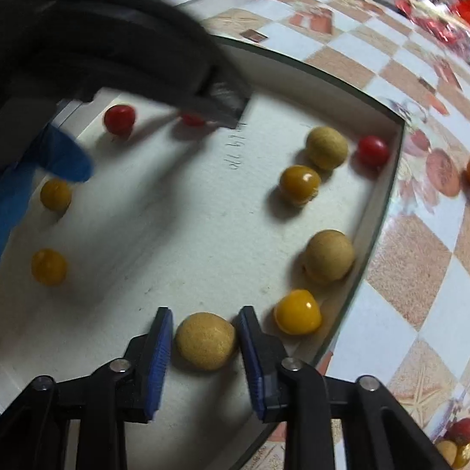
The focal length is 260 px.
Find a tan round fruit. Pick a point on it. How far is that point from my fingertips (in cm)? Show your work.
Where the fingertips would meet: pixel (206, 321), depth ≈ 12.9 cm
Tan round fruit: pixel (205, 341), depth ≈ 10.5 cm
Ahead = object depth − fingertip depth = 10.5 − 12.9 = -2.4 cm
Right of the fingertips ≈ 0.0 cm
Down from the fingertips ≈ 0.2 cm
Distance = √(ahead² + right² + down²) = √((-2.4)² + 0.0² + 0.2²) = 2.4 cm
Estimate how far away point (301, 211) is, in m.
0.14
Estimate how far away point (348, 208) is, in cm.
13.9
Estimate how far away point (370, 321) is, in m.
0.12
